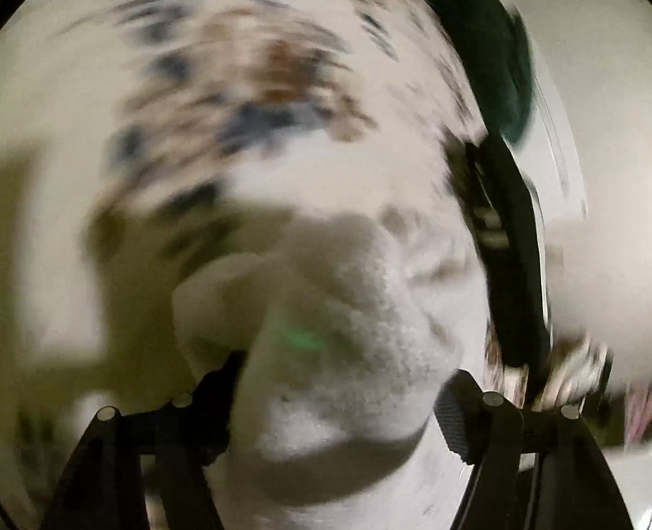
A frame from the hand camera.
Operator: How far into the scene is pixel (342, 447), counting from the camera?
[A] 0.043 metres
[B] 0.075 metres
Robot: [B] 0.075 metres
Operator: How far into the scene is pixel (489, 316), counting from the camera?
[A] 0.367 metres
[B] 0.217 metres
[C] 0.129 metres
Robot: [A] 0.367 metres
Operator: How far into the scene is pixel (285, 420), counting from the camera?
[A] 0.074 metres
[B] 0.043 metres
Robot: [A] 0.074 metres
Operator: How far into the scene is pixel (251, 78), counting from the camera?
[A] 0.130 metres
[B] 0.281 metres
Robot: [A] 0.130 metres
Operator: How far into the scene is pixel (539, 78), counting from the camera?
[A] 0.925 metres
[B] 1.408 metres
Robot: [A] 0.925 metres
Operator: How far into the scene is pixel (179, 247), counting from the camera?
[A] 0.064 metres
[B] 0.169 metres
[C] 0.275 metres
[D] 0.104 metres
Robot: [D] 0.104 metres
